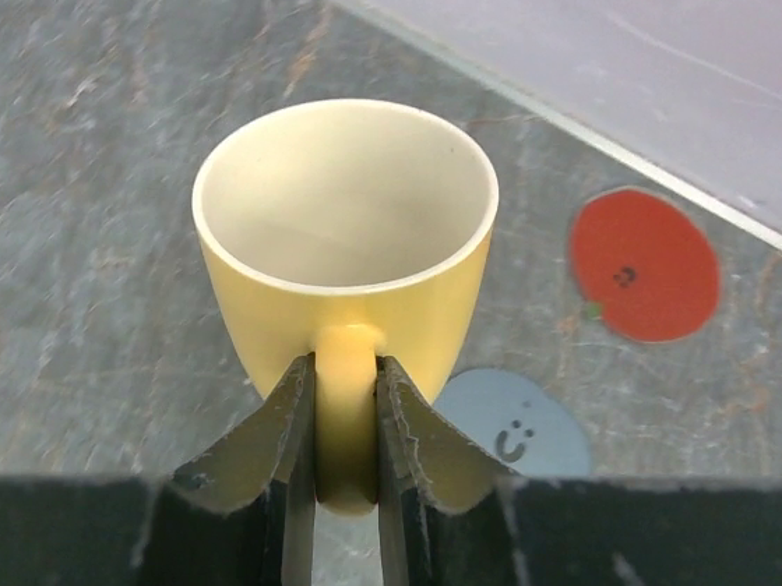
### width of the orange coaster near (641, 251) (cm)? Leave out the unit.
8.5

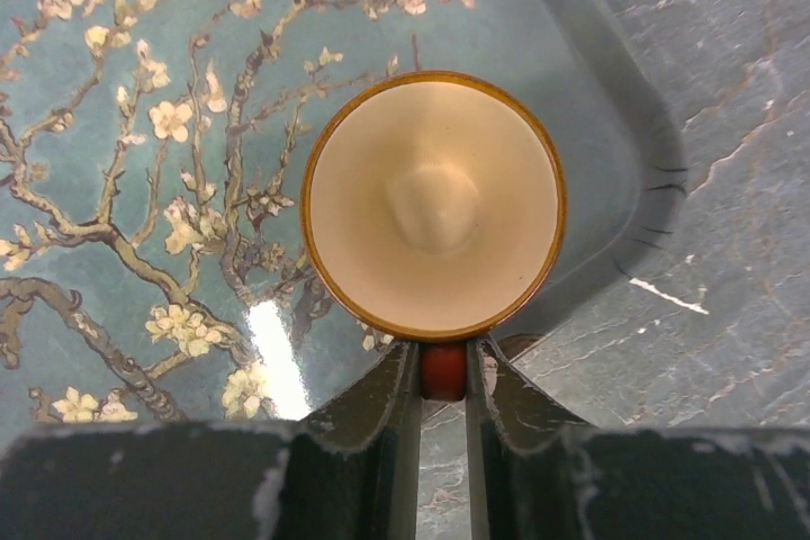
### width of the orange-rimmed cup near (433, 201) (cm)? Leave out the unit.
6.2

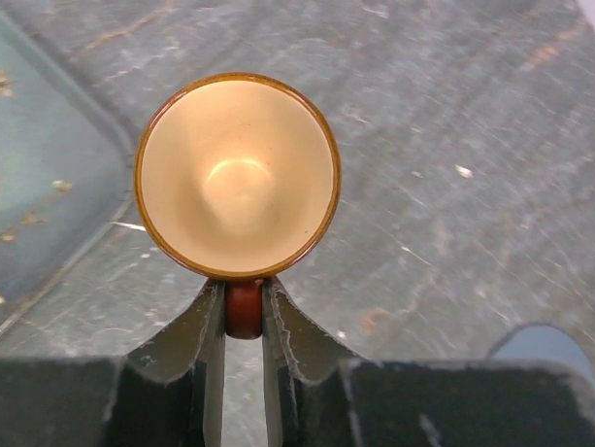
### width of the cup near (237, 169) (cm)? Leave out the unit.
6.2

